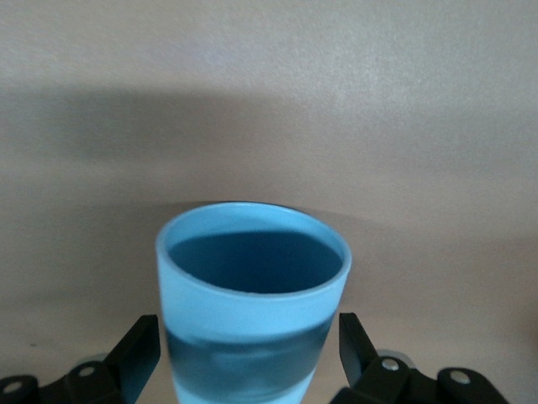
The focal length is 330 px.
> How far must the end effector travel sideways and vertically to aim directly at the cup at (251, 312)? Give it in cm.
Right by 0.4 centimetres; up by 2.8 centimetres
